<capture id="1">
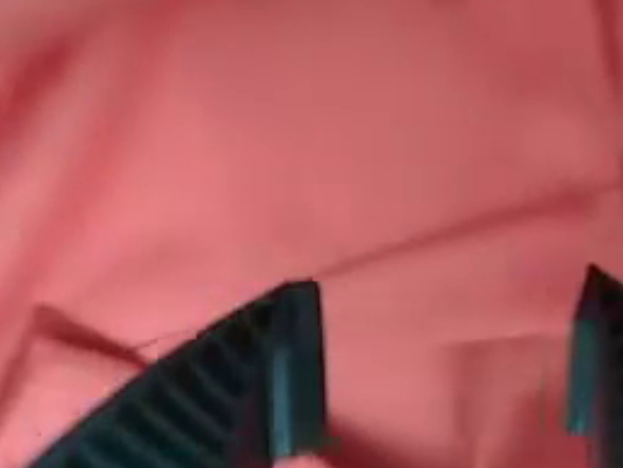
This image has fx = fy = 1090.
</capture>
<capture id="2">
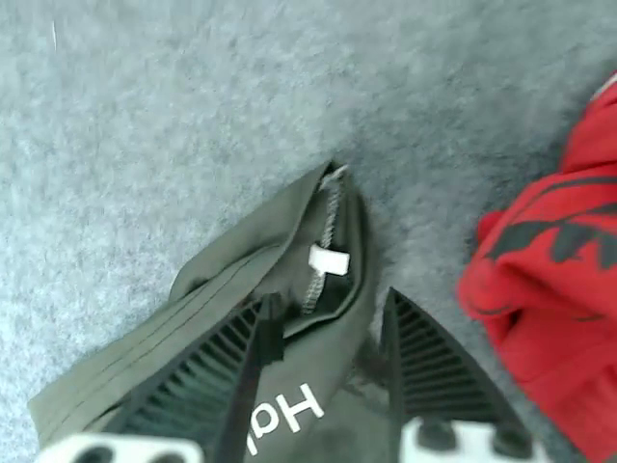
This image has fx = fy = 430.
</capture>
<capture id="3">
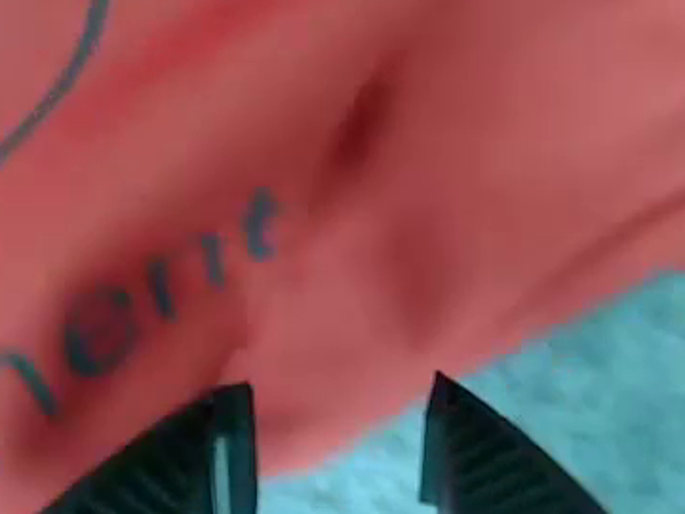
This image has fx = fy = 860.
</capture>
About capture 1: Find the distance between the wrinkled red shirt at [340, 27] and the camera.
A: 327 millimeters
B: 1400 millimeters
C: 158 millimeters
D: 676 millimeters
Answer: C: 158 millimeters
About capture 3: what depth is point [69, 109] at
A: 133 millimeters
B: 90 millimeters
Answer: A: 133 millimeters
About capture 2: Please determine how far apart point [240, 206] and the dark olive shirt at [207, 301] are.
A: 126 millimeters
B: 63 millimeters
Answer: B: 63 millimeters
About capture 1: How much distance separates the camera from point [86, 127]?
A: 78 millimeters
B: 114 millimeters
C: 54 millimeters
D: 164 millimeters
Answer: D: 164 millimeters
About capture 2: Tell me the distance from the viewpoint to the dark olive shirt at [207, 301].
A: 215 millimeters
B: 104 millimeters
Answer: A: 215 millimeters
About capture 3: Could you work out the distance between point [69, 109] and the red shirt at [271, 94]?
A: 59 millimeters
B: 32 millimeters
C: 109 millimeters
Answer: B: 32 millimeters
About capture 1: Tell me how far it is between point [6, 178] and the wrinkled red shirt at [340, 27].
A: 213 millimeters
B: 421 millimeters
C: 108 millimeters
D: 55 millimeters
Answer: D: 55 millimeters
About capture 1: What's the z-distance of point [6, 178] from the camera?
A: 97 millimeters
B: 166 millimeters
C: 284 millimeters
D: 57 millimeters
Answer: B: 166 millimeters
